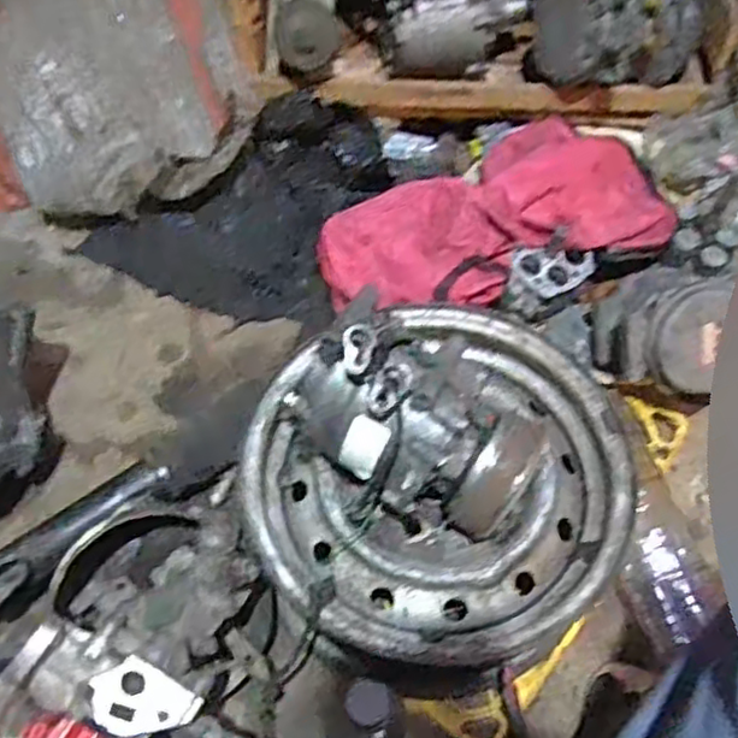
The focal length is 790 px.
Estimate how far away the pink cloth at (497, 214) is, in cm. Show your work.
Endpoints: (322, 277), (645, 173)
Real size ≈ 38.0 cm
Apparent size = √((645 - 322)² + (277 - 173)²) = 339 px
Distance = focal length · real size / apparent size = 790 · 38.0 / 339 = 88.6 cm
